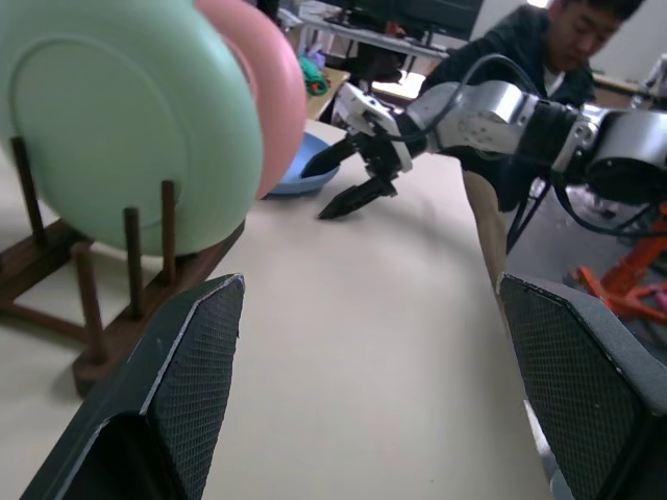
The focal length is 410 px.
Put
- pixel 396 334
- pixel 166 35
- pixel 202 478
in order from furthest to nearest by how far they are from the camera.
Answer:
pixel 396 334 > pixel 166 35 > pixel 202 478

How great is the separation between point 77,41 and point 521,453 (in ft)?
1.16

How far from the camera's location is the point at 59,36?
0.21 metres

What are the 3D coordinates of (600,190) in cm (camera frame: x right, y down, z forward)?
(24.8, -5.9, 38.0)

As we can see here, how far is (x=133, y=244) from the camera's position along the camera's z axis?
224 mm

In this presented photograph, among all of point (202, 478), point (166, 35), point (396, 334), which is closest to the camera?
point (202, 478)

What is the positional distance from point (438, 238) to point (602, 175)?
0.18 metres

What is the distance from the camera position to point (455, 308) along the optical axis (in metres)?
0.38

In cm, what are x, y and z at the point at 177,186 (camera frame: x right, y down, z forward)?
(-9.1, -3.8, 23.8)

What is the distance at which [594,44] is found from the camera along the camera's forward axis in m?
0.90

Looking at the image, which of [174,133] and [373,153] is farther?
[373,153]

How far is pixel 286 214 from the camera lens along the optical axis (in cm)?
45.7

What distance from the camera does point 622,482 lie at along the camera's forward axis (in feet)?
0.20

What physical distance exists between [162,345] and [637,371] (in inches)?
2.89

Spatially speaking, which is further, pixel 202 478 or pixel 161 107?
pixel 161 107

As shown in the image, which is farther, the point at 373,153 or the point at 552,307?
the point at 373,153

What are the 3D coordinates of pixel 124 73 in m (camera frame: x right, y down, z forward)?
(-0.108, -0.093, 0.210)

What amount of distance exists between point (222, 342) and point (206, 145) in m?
0.16

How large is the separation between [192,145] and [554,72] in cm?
102.2

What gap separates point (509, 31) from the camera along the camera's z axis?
0.96 metres

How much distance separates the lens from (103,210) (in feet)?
0.86

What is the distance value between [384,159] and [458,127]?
3.25 inches

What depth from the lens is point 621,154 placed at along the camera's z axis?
349 mm
